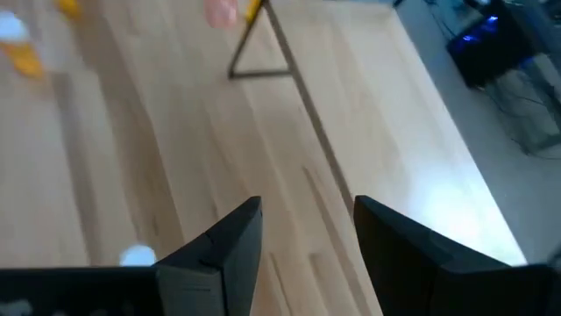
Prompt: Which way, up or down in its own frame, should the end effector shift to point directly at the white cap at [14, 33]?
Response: Go up.

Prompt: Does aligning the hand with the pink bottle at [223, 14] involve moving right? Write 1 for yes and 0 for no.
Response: 0

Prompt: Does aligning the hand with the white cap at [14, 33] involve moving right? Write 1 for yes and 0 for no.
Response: 0

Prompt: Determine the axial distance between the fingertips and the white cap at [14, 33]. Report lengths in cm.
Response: About 18.1 cm.

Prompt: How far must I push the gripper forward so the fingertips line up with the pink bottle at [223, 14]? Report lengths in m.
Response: Something like 0.391 m.

